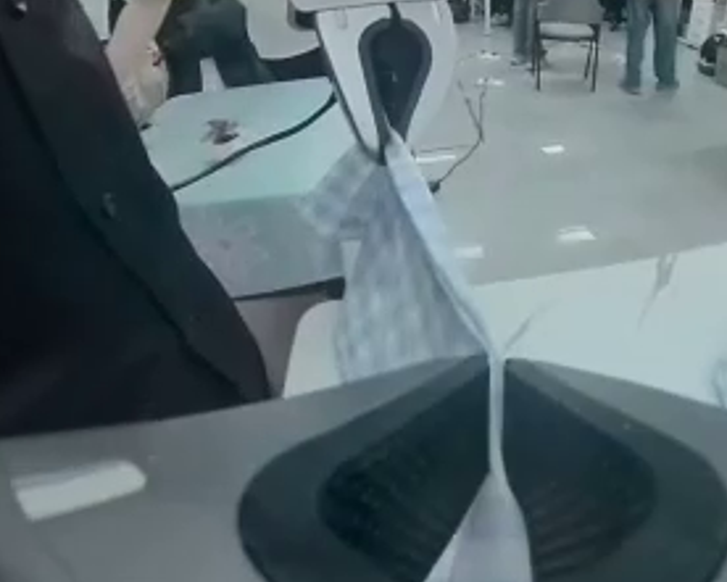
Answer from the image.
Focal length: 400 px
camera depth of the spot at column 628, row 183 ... 1485 mm.
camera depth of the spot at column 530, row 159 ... 1766 mm.
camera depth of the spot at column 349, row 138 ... 753 mm.
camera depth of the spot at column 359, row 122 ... 236 mm.
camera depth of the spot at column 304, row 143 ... 766 mm.
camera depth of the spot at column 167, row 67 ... 1645 mm.
